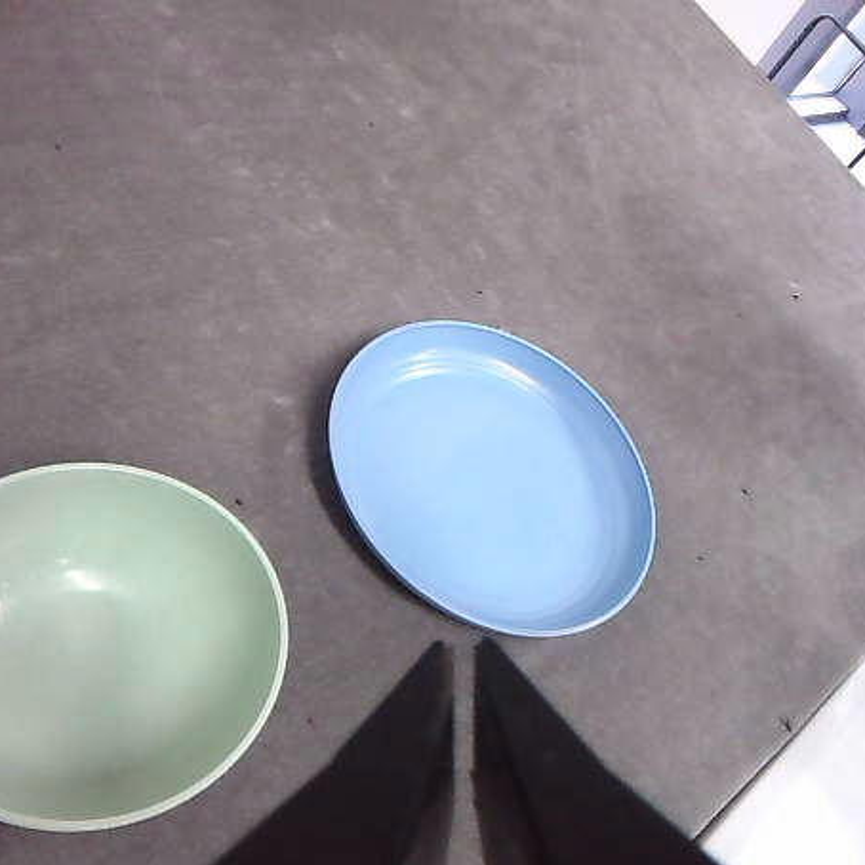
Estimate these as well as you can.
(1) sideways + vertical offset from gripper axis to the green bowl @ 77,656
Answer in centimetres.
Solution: It's 15.7 centimetres left and 12.6 centimetres down in the gripper's frame.
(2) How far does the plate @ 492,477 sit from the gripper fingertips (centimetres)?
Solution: Looks like 37.0 centimetres.
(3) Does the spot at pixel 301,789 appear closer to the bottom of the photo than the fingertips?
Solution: Yes.
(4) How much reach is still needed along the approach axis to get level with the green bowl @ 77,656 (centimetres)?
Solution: 19.4 centimetres.
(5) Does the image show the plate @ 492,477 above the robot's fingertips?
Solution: Yes.
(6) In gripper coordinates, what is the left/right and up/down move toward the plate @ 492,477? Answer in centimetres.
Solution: To center the plate @ 492,477 on the tool axis, the gripper moves 1.4 centimetres right and 11.1 centimetres down.
